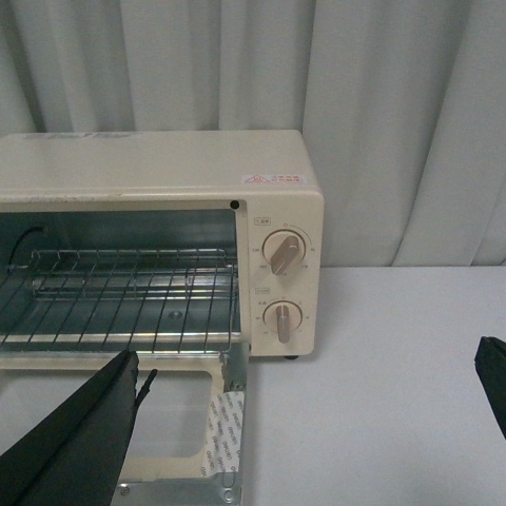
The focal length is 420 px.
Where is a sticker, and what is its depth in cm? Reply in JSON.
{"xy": [221, 436], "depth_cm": 33.8}
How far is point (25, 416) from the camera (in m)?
0.395
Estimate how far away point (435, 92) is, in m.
0.482
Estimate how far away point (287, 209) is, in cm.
33.8
